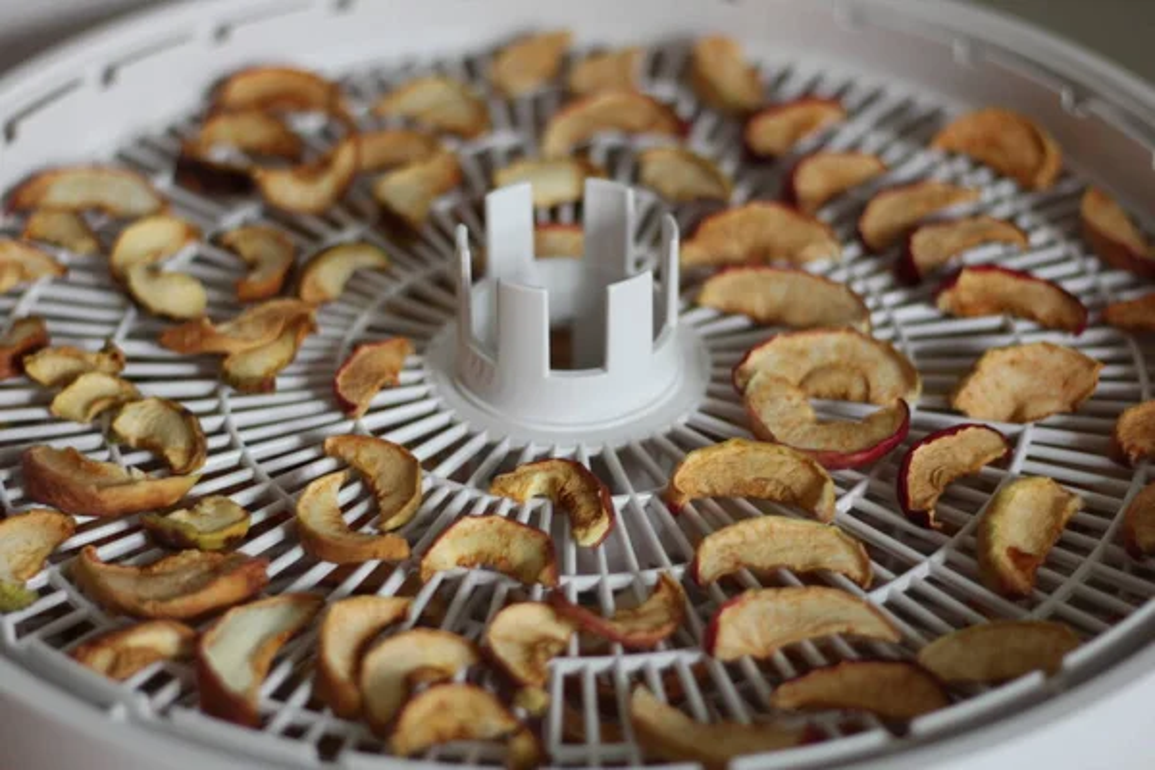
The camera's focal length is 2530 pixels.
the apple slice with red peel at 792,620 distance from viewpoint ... 72.0 cm
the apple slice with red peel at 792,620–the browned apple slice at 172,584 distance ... 17.9 cm
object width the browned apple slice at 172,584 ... 1.8 cm
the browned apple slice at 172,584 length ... 5.5 cm
